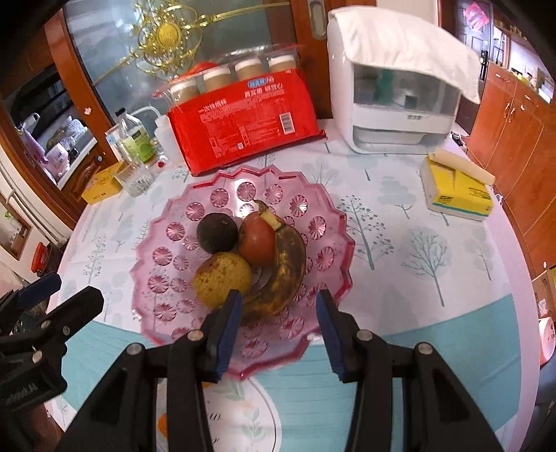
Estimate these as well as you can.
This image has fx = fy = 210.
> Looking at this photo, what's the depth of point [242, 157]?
39.6 cm.
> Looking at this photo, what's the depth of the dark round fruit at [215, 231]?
24.2 cm.
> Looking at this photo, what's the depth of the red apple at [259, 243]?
24.2 cm.
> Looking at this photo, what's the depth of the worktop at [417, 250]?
25.9 cm.
